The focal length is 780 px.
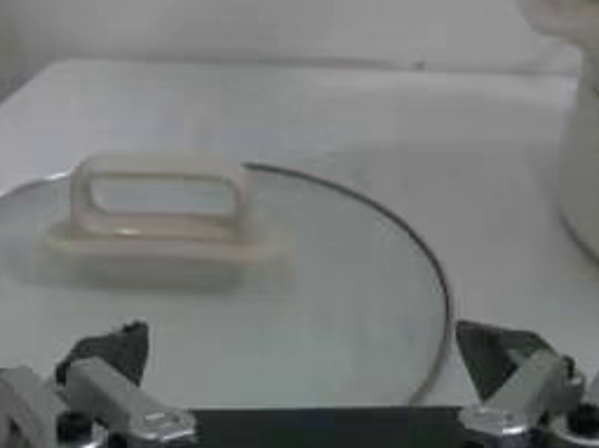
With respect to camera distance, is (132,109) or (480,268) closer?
(480,268)

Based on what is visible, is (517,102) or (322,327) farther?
(517,102)

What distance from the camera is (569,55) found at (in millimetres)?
725

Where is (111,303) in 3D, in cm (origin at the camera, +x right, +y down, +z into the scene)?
(-9.4, 3.9, 38.4)

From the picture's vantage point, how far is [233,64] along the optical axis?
752mm

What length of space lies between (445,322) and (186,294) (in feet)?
0.42

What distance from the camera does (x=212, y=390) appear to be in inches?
13.10

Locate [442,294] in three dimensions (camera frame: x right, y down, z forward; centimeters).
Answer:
(7.1, 3.5, 39.8)

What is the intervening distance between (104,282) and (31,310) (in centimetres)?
3.9

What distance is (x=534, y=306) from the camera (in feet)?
1.31

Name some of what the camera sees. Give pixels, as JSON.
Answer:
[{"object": "glass cover", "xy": [153, 282]}]

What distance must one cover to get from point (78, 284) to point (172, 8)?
0.42 meters

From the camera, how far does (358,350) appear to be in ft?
1.18

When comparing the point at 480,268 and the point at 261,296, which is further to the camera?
the point at 480,268

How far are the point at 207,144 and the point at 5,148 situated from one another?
0.15m

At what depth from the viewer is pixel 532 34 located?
71.9cm

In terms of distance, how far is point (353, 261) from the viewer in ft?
1.39

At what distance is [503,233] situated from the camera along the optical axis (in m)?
0.47
